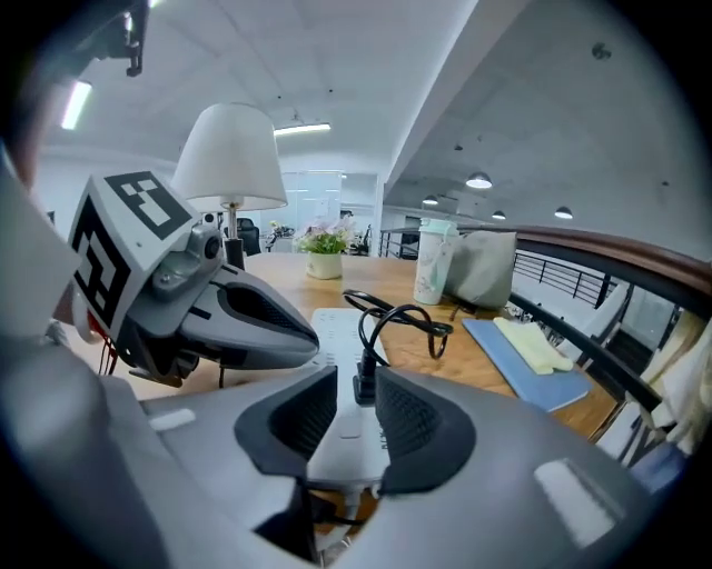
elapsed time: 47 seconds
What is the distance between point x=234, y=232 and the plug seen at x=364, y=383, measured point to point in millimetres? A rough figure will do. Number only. 316
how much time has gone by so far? 47 seconds have gone by.
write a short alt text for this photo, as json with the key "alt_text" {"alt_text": "wrist camera view of robot grippers over a wooden table with a lamp, flowers and a patterned cup"}
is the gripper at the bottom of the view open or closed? its jaws are partly open, with the black plug between them.
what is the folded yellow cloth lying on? a blue folder-like item
